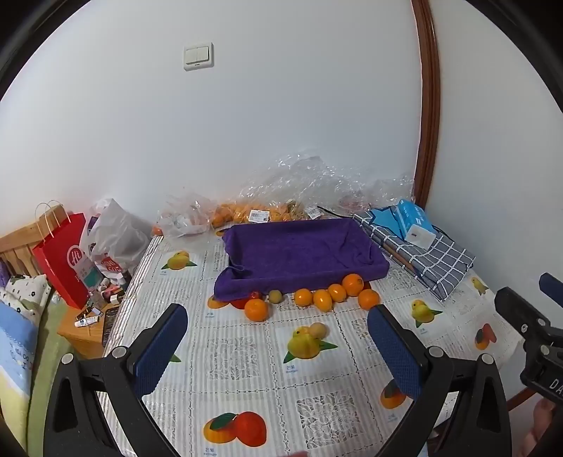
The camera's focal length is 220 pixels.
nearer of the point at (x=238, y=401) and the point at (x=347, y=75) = The point at (x=238, y=401)
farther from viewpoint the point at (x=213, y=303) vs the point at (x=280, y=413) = The point at (x=213, y=303)
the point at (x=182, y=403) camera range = 0.22 m
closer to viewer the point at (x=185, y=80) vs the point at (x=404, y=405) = The point at (x=404, y=405)
